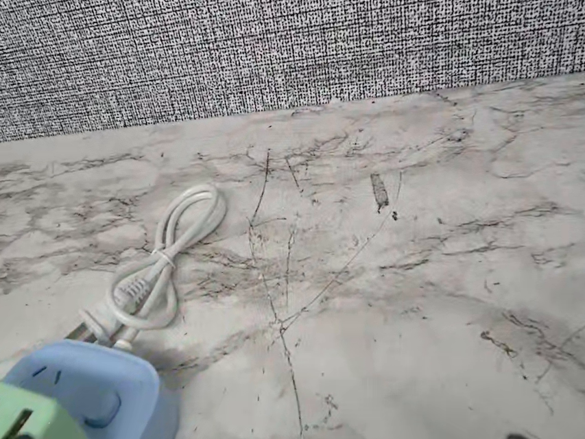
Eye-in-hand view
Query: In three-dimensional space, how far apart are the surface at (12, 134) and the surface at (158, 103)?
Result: About 22.3 cm.
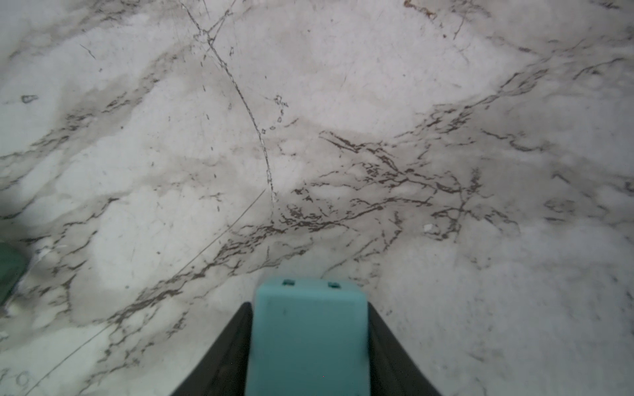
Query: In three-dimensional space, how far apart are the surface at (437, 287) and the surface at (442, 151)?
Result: About 6.0 cm.
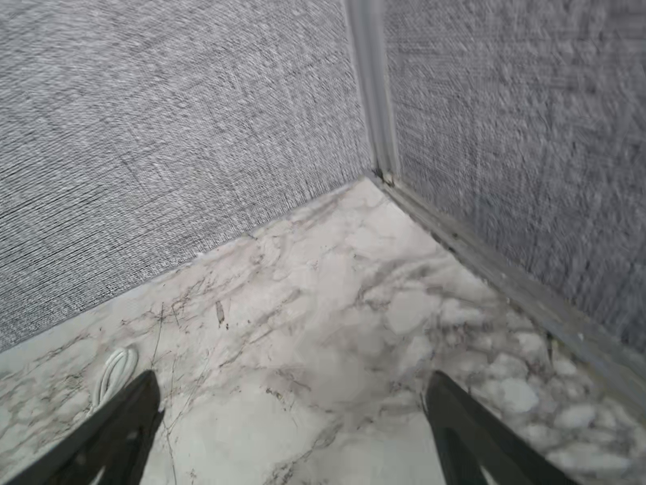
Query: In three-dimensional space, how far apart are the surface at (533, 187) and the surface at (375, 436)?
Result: About 25.8 cm.
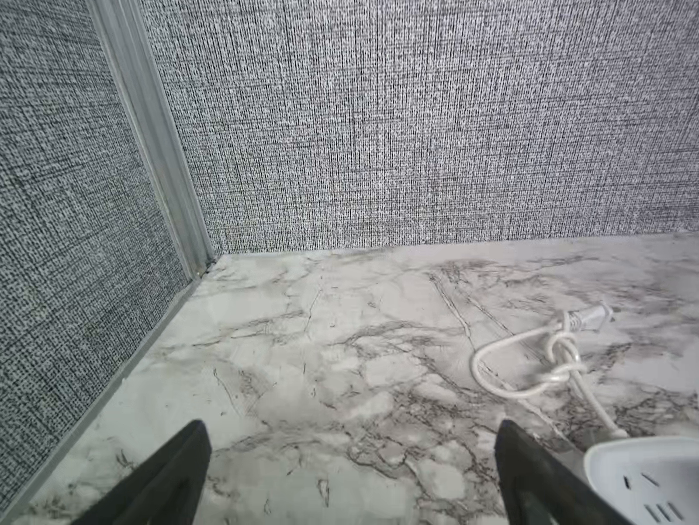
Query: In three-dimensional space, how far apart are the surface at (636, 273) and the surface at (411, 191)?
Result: About 32.0 cm.
